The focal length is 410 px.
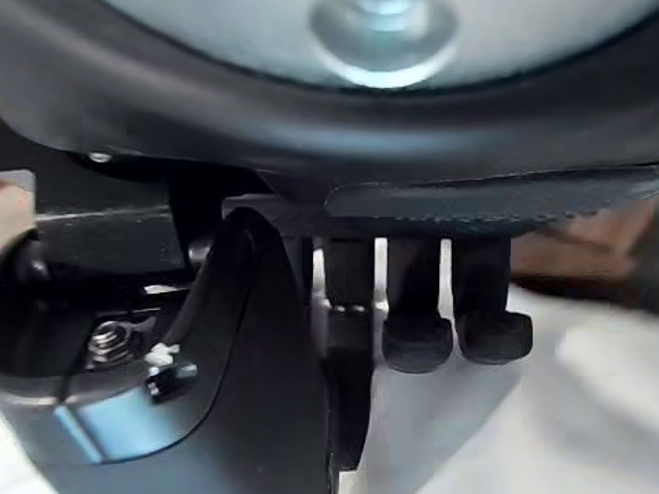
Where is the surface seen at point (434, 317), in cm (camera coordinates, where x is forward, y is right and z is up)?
(13.2, 3.4, -2.3)

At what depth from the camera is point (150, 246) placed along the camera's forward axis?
0.062 meters

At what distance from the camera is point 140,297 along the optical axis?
2.50 inches

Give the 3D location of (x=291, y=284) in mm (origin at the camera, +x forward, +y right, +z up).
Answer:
(72, -6, -7)

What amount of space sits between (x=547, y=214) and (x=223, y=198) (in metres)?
0.054

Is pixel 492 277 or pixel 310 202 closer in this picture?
pixel 310 202

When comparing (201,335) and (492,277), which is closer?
(201,335)

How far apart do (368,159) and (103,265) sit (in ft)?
0.136

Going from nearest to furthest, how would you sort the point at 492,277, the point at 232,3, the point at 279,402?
the point at 232,3 < the point at 279,402 < the point at 492,277

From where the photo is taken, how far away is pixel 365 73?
0.154ft

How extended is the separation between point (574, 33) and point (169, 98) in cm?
4.4

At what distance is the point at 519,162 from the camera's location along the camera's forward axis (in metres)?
0.053

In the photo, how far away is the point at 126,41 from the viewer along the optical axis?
0.046 m

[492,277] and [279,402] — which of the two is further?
[492,277]

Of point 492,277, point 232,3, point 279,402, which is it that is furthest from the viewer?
point 492,277

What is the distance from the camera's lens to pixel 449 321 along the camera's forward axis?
13.3 cm

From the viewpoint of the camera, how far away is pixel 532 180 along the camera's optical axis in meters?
0.058

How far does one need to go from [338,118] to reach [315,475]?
60 millimetres

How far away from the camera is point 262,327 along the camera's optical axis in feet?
0.204

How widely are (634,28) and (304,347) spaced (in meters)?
0.063

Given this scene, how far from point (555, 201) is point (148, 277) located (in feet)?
0.206

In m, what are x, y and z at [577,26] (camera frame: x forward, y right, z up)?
(0.044, 0.026, 0.023)

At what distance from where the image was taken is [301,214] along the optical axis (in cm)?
8.7
